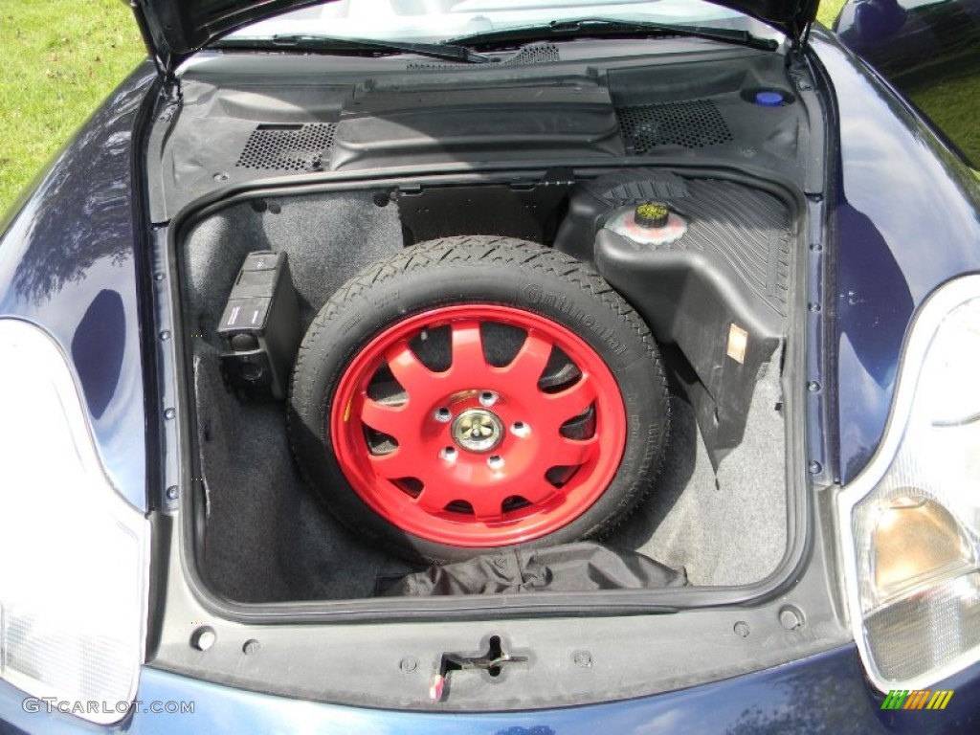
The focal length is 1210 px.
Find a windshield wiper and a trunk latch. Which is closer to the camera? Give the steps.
Windshield wiper: at (611, 30), depth ≈ 217.6 cm
Trunk latch: at (471, 661), depth ≈ 151.7 cm
Comparison: 151.7 < 217.6
Closer: trunk latch
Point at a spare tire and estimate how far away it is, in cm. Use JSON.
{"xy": [478, 401], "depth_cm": 193.1}
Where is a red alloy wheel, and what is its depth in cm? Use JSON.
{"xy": [478, 431], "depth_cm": 195.4}
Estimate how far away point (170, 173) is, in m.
1.962
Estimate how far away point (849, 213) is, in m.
1.856
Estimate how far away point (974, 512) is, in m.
1.600
